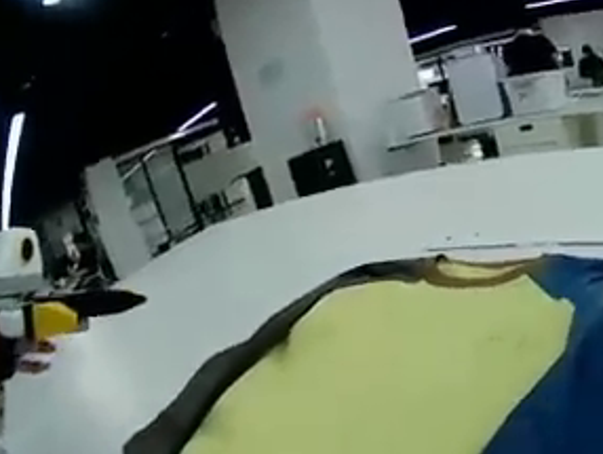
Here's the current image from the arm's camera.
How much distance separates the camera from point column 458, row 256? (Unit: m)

0.484

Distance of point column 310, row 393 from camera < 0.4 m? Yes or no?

yes

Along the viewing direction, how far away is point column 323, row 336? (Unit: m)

0.389

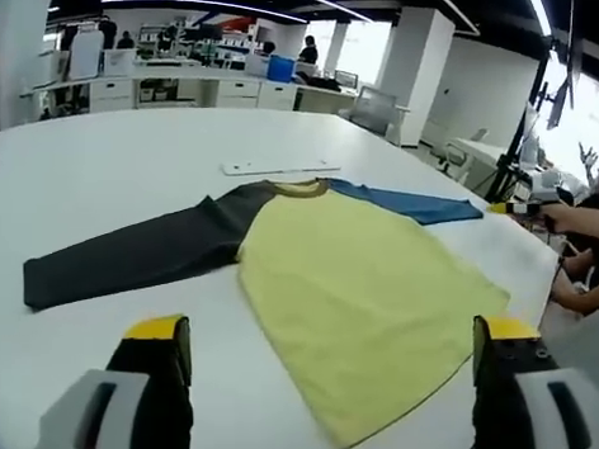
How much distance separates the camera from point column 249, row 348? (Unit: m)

0.234

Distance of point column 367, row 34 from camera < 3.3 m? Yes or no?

no

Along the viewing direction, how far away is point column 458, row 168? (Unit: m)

2.572

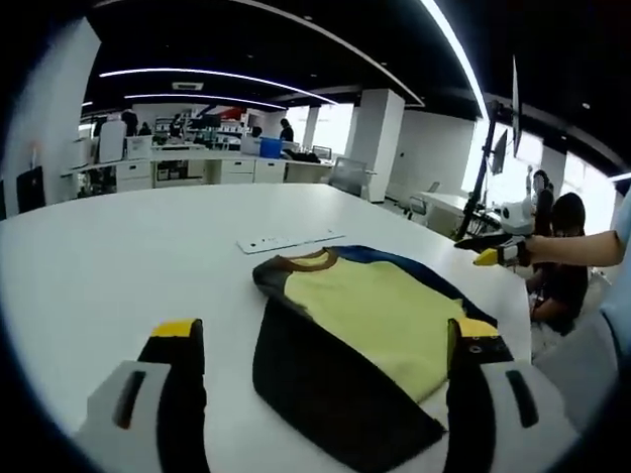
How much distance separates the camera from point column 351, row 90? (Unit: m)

4.243

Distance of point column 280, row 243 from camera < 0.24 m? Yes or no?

no

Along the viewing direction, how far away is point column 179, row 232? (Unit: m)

0.423

